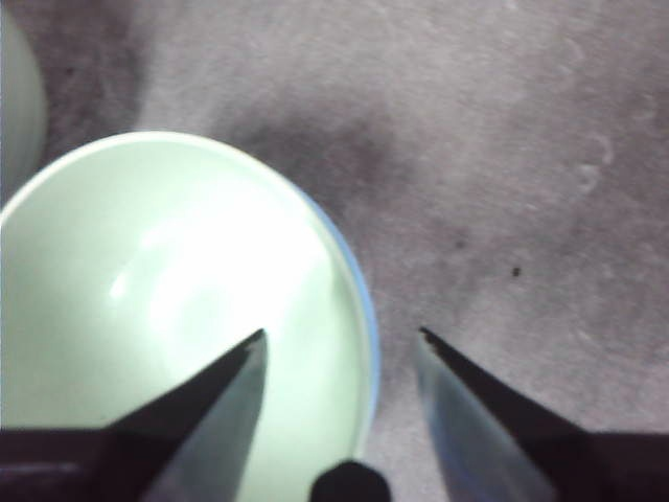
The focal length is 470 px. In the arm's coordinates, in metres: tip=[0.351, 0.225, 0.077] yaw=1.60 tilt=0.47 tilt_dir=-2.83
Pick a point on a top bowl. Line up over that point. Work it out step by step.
Top bowl: pixel (157, 246)
Where the gripper would land: (349, 334)
Offset right in the image ≈ -0.084 m
Offset up in the image ≈ 0.031 m
Image right, in the arm's axes = (cos(yaw), sin(yaw)) = (cos(1.60), sin(1.60)) = (-0.029, 1.000)
Image up, in the arm's axes = (-sin(yaw), cos(yaw)) = (-1.000, -0.029)
Move = offset right × image right + offset up × image up = -0.084 × (-0.029, 1.000) + 0.031 × (-1.000, -0.029) = (-0.029, -0.085) m
New position = tip + move = (0.351, 0.225) + (-0.029, -0.085) = (0.322, 0.140) m
Length of the move = √((-0.029)² + (-0.085)²) = 0.090 m
Lined up before the move (within 0.02 m)? 0.090 ≥ 0.02, so no
